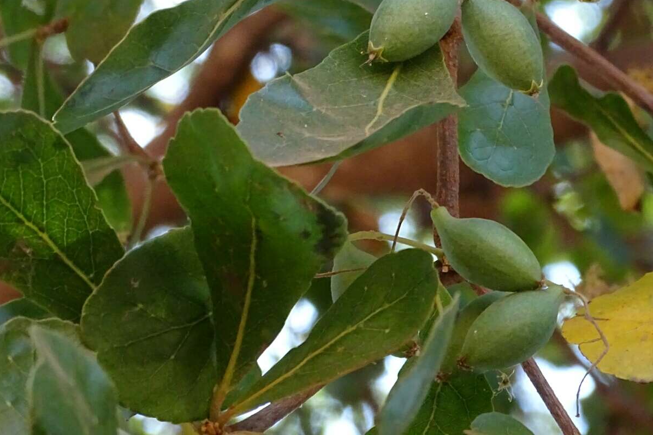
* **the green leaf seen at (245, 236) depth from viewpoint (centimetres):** 30
